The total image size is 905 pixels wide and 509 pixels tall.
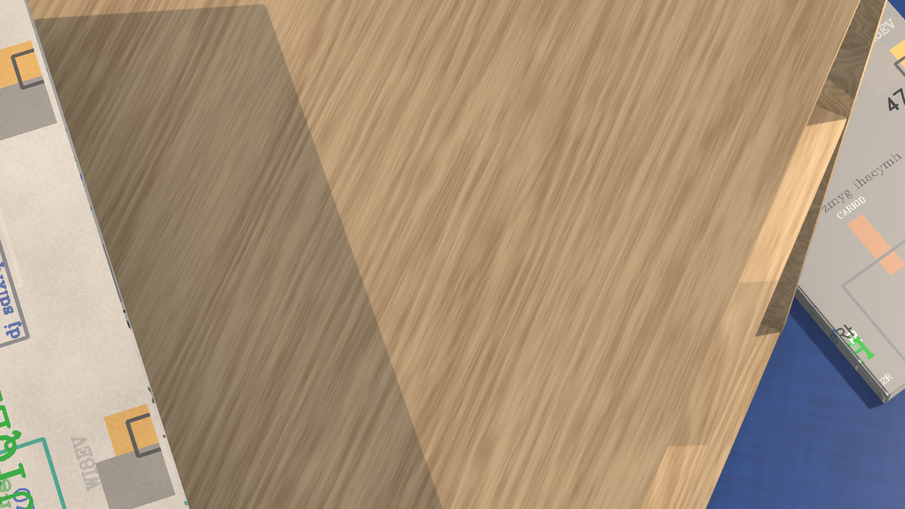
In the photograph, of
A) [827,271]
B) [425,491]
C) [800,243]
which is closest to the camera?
[425,491]

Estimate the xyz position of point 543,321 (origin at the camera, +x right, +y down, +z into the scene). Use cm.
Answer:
(2.5, 1.9, 80.7)

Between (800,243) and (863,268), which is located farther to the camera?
(863,268)

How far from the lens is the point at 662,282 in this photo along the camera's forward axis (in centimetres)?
81.1

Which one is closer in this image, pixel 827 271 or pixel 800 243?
pixel 800 243

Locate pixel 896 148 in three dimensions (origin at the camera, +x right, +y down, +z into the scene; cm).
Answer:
(20.7, -4.9, 134.9)

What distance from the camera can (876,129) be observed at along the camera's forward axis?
1352 millimetres

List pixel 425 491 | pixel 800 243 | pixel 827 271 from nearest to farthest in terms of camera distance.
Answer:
pixel 425 491
pixel 800 243
pixel 827 271

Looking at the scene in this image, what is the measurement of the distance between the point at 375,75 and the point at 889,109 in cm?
56.9

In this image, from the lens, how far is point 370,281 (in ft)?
2.662

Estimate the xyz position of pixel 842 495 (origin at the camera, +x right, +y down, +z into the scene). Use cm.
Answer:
(17.5, 10.8, 130.2)

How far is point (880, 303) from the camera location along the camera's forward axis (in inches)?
52.03

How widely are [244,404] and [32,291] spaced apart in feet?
0.229

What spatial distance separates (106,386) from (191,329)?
2.11 inches

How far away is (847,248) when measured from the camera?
1331 mm

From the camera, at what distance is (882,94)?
1.358 meters

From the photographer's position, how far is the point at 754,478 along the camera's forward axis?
1.305 m

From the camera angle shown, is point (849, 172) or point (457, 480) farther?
point (849, 172)

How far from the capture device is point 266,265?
0.813m

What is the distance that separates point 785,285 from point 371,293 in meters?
0.491

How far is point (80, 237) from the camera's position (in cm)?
77.3

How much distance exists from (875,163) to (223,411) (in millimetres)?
612

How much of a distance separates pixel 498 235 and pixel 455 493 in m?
0.076
